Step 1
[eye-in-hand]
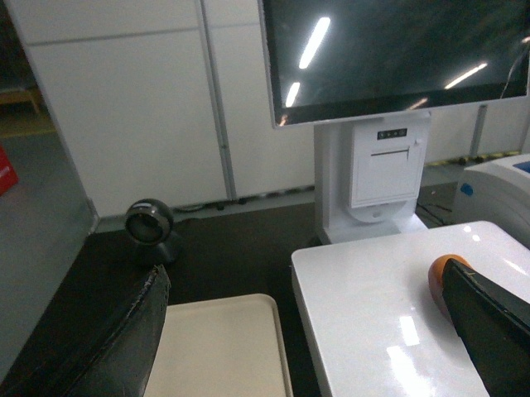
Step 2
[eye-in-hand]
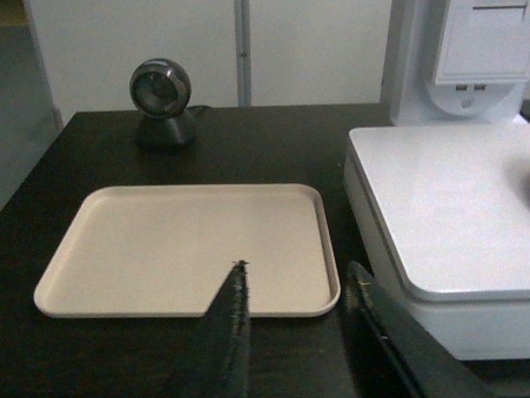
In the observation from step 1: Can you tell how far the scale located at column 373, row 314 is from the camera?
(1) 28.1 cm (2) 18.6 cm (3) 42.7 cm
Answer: 3
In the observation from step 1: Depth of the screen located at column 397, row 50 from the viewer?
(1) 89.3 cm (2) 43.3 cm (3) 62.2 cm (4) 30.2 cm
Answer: 2
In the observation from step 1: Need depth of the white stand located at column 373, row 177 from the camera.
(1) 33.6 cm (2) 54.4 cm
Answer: 2
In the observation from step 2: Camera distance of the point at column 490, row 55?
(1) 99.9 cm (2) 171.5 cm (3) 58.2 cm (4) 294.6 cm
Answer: 3
